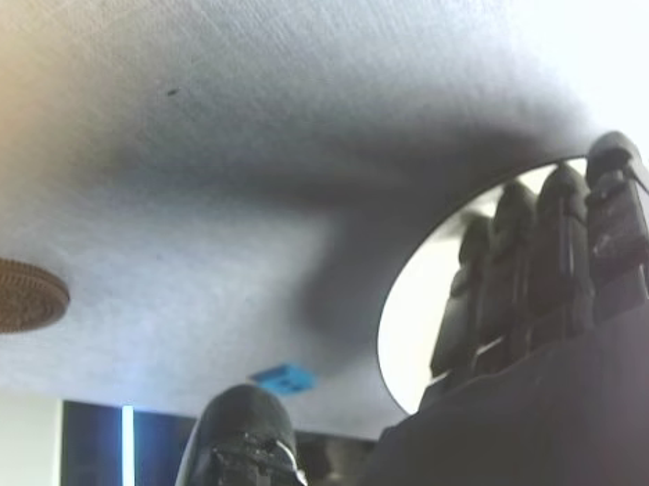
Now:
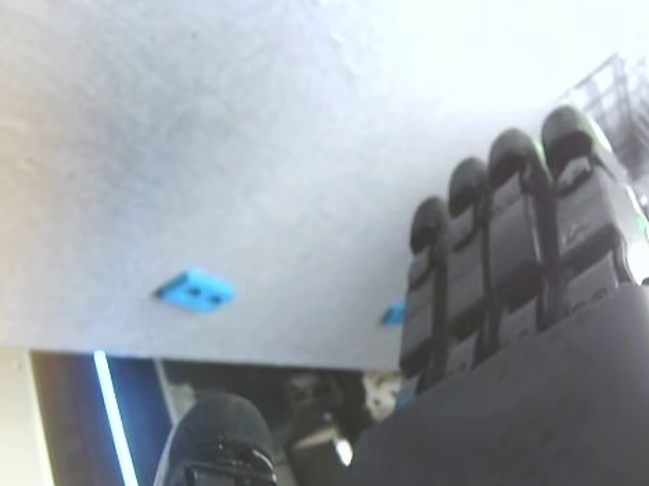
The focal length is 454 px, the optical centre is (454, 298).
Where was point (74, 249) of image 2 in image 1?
[209, 344]
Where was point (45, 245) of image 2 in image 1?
[188, 340]
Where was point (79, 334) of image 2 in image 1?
[167, 399]
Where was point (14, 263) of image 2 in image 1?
[155, 350]
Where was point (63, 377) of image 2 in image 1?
hidden
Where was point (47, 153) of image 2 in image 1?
[240, 284]
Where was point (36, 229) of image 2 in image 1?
[191, 329]
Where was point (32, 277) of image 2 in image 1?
[161, 360]
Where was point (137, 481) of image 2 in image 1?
out of view
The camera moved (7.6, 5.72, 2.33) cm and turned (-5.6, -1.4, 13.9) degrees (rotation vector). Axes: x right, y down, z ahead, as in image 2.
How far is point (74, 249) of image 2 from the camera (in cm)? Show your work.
Same point in image 1: (209, 344)
Lens distortion: small
Without the rotation = (209, 344) rotated by (5.6, 1.4, -13.9) degrees = (238, 354)
Disparity in x = 238 - 74 = 164 px
Pixels from centre = 238 - 454 = -216 px
Depth = (focal length * move right - pixels from centre * move ahead) / disparity = (454 * 7.6 - (-216) * 2.33) / 164 = (3450.4 - (-503.28)) / 164 = 3953.68 / 164 = 24.1 cm
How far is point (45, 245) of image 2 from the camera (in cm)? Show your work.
Same point in image 1: (188, 340)
Lens distortion: small
Without the rotation = (188, 340) rotated by (5.6, 1.4, -13.9) degrees = (217, 355)
Disparity in x = 217 - 45 = 172 px
Pixels from centre = 217 - 454 = -237 px
Depth = (focal length * move right - pixels from centre * move ahead) / disparity = (454 * 7.6 - (-237) * 2.33) / 172 = (3450.4 - (-552.21)) / 172 = 4002.61 / 172 = 23.3 cm
